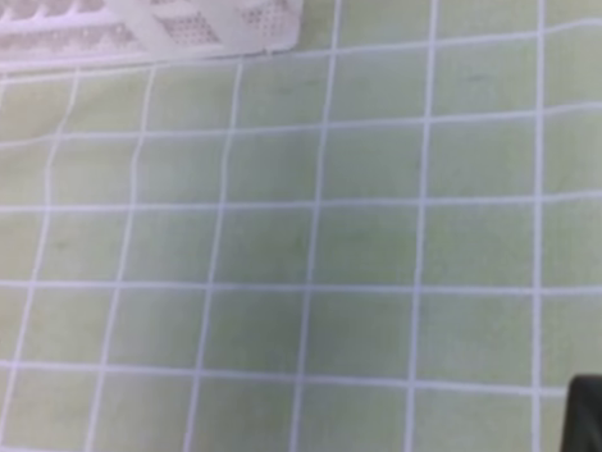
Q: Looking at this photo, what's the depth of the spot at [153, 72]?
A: 40.8 cm
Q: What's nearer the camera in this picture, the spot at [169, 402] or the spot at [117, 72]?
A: the spot at [169, 402]
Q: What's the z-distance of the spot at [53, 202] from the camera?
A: 39.7 cm
